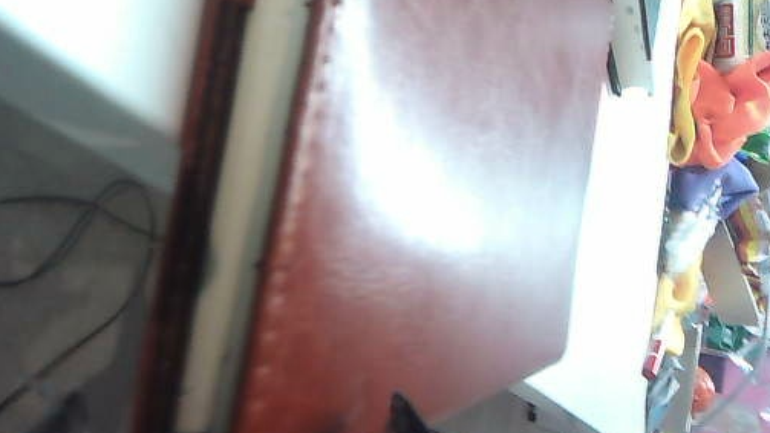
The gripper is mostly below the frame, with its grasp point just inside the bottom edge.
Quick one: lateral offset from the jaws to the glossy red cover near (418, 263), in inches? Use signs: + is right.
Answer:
1.2
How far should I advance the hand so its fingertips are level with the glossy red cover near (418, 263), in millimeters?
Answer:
36
